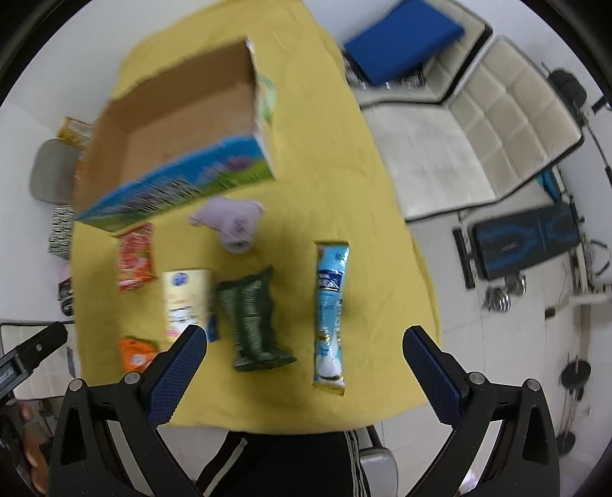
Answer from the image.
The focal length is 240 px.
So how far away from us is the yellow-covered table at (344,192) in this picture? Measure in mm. Around 291 mm
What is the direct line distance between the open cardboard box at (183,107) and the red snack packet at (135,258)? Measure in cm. Around 31.1 cm
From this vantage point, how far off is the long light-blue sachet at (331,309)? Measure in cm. Around 25.4 cm
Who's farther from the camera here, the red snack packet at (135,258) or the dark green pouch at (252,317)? The red snack packet
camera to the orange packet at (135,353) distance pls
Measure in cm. Around 25.0 cm
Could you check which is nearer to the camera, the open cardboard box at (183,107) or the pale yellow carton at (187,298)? The pale yellow carton
